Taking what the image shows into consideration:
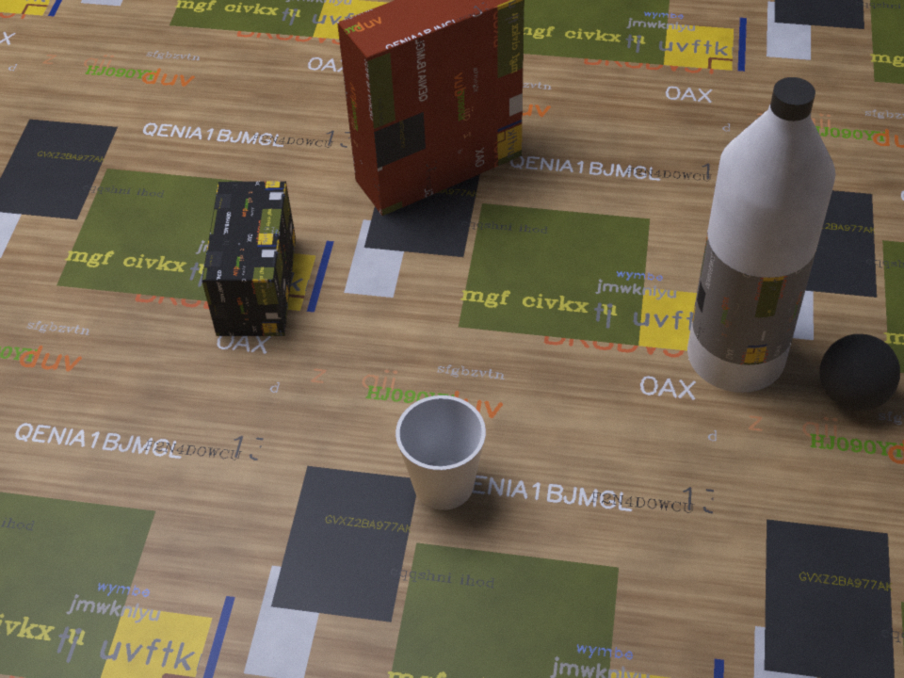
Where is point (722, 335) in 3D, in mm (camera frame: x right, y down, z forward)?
(229, -3, 1167)

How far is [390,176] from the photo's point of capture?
132.6cm

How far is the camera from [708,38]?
1514 mm

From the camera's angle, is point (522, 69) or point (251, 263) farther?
point (522, 69)

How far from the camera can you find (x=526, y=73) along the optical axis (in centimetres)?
148.6

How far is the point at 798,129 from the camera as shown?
39.74 inches

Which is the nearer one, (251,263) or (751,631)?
(751,631)

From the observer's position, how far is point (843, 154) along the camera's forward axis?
1.397 m

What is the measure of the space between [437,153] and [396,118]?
7.6cm

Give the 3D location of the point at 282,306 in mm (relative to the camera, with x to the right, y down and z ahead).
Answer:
(-155, -30, 1255)

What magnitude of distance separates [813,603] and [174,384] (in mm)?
580

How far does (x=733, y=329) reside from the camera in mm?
1154

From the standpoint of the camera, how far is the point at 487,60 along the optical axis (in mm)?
1283

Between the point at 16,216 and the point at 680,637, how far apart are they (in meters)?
0.769

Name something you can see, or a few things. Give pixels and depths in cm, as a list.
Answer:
- ball (860,372): 115.4 cm
- cup (442,443): 116.3 cm

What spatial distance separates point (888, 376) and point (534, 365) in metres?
0.304

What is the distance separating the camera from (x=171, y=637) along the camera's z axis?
1.086 metres

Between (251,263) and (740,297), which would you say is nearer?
(740,297)
